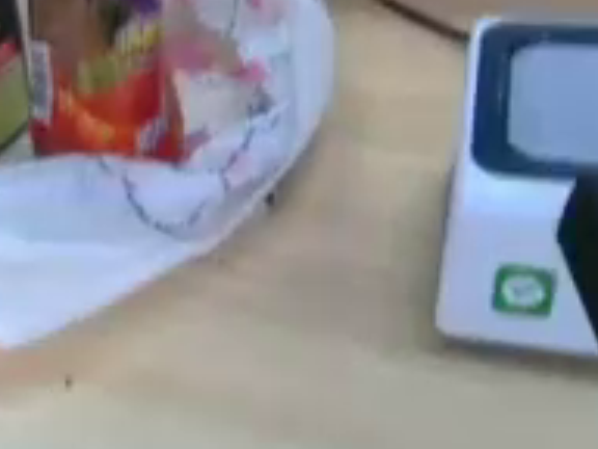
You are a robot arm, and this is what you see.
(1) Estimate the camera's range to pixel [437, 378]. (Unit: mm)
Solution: around 345 millimeters
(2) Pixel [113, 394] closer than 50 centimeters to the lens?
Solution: yes
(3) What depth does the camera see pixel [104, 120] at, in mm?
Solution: around 400 millimeters
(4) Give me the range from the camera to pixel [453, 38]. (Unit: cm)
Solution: around 53.3 centimeters
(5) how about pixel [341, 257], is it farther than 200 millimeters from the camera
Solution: yes
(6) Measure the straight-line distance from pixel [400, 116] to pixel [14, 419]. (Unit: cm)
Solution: around 23.0 centimeters
